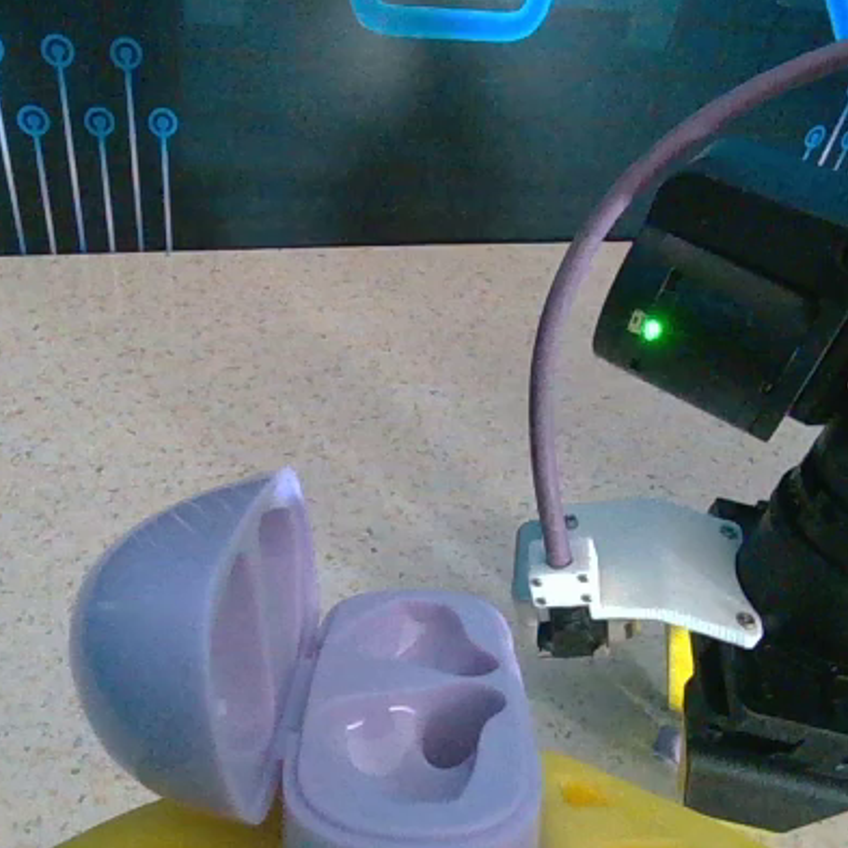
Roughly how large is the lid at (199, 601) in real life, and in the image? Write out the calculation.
True span ≈ 2.7 cm
Endpoints: (152, 789), (228, 487)
Span in the image = sqrt((228 - 152)^2 + (789 - 487)^2) = 311 px
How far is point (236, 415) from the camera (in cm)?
46.1
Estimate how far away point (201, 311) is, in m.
0.525
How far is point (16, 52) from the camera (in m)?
0.464
